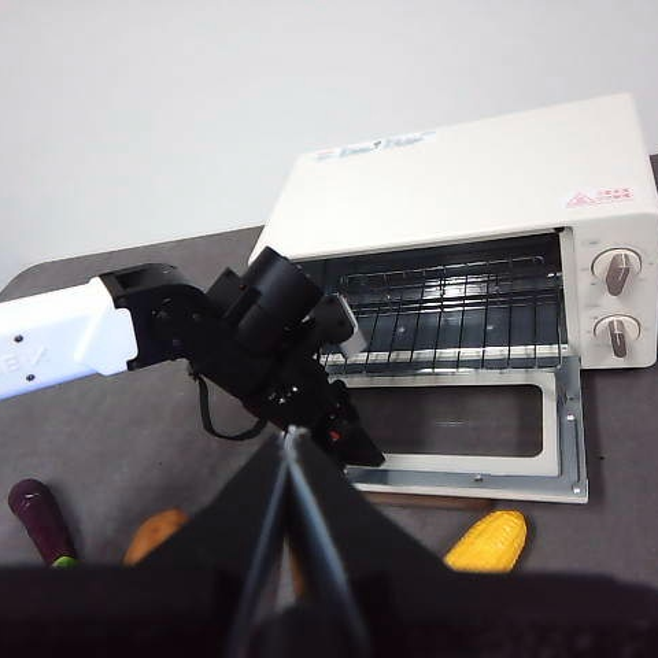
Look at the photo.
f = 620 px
### What forward advance puts the fingertips level with the bumpy yellow corn cob seen at [491, 547], in metres? No need to be exact.
0.27 m

### My fingers vs the bumpy yellow corn cob seen at [491, 547]: how far apart, left to right, in metres? No need to be exact.
right by 0.16 m

### To aim straight at the bumpy yellow corn cob seen at [491, 547], how far up or down in the gripper's frame should the gripper travel, in metres? No need to be exact.
down by 0.26 m

